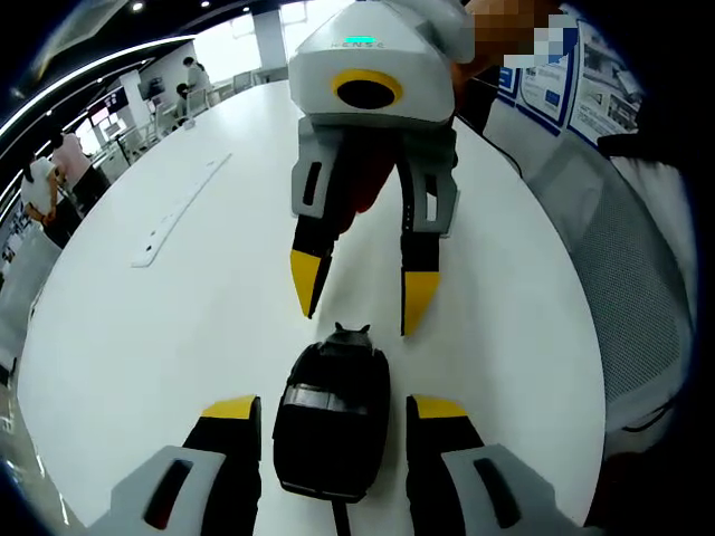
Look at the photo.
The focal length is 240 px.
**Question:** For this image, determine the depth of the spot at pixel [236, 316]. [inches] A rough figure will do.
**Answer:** Around 8in.

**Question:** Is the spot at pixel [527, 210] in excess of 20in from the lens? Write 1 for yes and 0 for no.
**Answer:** 0

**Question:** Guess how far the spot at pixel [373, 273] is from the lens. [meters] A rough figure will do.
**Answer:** 0.21m.

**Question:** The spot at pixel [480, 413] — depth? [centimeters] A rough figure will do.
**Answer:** Maybe 14cm.

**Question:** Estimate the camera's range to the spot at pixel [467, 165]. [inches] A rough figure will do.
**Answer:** Estimated at 13in.

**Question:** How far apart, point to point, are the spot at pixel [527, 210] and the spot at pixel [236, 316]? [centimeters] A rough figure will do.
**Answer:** ~41cm

